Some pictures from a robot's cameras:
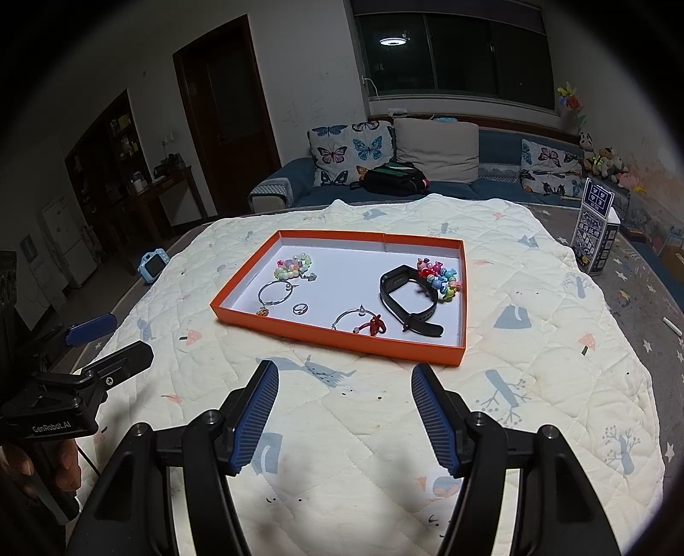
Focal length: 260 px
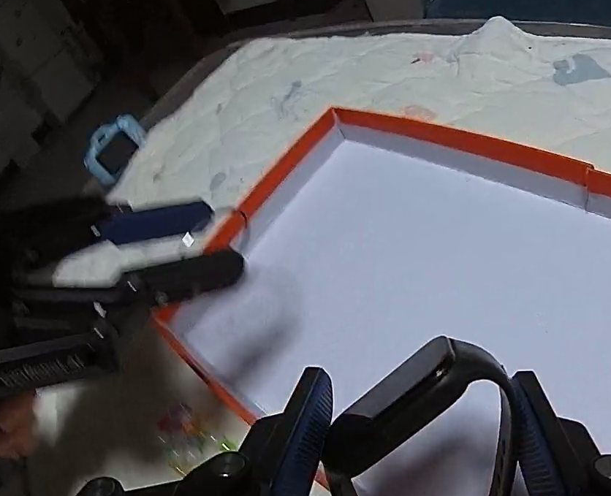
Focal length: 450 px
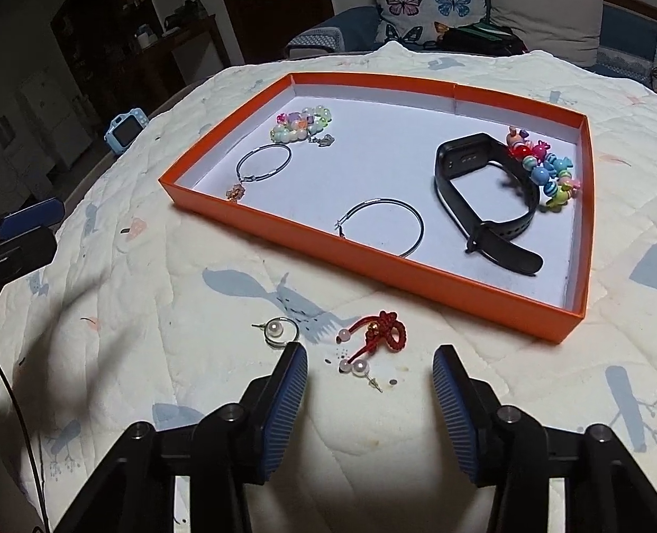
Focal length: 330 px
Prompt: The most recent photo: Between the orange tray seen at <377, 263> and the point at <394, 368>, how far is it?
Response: 4.9 cm

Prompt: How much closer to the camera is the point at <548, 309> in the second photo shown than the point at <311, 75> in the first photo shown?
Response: 132.1 cm

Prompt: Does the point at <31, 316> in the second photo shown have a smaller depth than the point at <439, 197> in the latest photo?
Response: yes

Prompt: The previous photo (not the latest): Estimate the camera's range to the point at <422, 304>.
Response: 21.0 cm

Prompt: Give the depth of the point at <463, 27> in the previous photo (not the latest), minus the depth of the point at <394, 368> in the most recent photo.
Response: 21.5 cm

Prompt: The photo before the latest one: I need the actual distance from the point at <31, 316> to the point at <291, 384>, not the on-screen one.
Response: 13.0 cm

